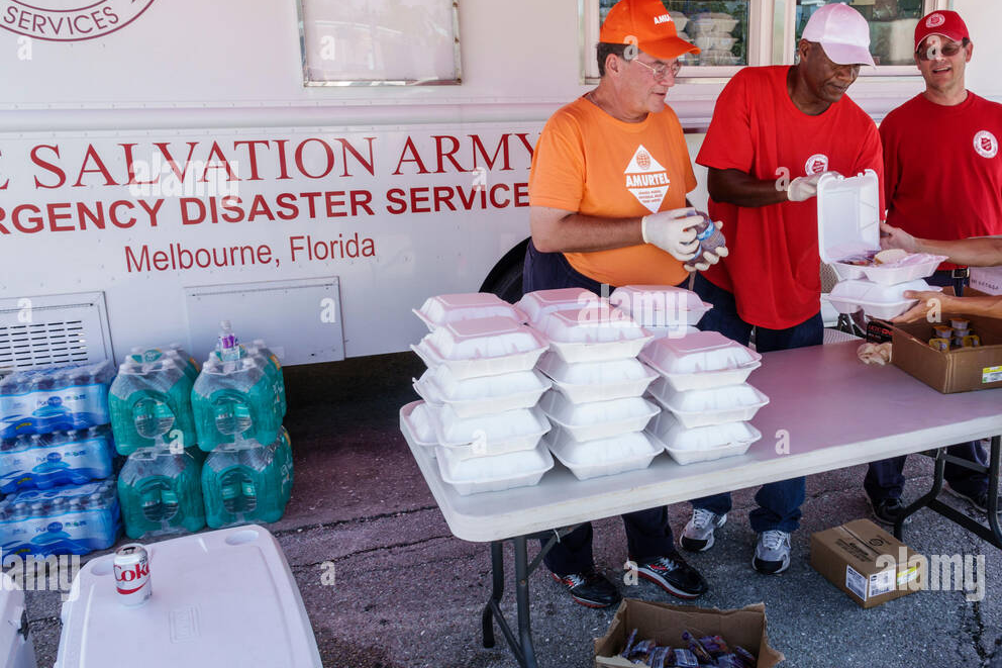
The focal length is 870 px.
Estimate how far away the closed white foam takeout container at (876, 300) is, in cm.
246.7
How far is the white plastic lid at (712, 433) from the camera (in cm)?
205.9
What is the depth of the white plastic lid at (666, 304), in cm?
220.7
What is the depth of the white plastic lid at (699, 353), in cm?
205.1
